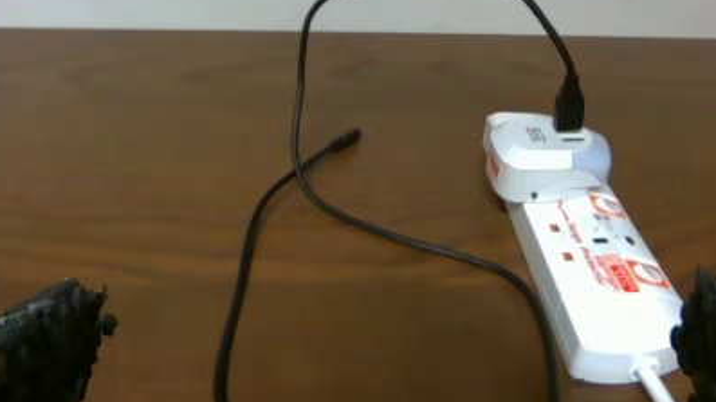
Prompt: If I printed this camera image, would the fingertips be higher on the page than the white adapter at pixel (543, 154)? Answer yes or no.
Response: No

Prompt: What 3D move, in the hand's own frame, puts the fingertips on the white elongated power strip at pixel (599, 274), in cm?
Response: 11.1 cm right, 12.1 cm down and 16.5 cm forward

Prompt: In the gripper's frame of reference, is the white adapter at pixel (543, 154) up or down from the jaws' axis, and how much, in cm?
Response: 8.3 cm down

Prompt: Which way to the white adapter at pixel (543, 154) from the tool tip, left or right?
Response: Right

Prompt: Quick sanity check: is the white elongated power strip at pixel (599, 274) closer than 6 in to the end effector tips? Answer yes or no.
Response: No

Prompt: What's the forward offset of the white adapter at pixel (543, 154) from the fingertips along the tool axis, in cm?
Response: 22.4 cm

